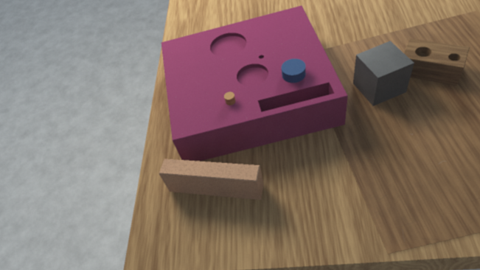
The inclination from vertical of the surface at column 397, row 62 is 90 deg.
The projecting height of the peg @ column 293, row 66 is 1 cm.
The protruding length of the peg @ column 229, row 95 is 1 cm.
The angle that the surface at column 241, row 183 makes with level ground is 88 deg.
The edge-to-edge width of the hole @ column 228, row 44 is 5 cm.
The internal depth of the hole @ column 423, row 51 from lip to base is 1 cm.
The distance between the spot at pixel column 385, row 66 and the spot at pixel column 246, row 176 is 20 cm.
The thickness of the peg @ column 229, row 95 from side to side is 1 cm.
